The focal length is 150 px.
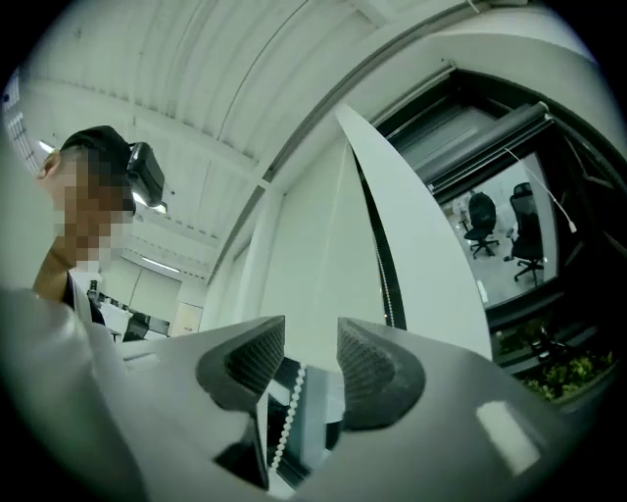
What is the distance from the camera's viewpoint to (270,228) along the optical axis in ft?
3.39

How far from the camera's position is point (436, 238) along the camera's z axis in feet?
0.49

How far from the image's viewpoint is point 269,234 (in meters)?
1.01

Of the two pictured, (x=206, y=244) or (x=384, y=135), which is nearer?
(x=384, y=135)

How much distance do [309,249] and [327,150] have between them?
738 millimetres

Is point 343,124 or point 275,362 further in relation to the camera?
point 343,124

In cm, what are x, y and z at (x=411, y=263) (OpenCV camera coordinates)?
(12.6, 2.2, 16.6)

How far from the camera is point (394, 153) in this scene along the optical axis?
0.819ft

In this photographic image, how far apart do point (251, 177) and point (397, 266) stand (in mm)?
1412

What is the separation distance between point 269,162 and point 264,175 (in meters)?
0.19

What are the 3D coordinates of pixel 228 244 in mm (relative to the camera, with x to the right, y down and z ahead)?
(-1415, -24, 2294)

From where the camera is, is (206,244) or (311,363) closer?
(311,363)

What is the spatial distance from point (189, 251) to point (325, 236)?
3.77 m

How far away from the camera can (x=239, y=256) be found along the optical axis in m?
2.11

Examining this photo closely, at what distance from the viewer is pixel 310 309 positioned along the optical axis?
1.611 ft

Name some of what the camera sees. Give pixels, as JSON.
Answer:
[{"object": "bead chain", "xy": [291, 412]}]

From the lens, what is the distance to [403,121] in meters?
0.64

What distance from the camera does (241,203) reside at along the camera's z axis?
149.5cm
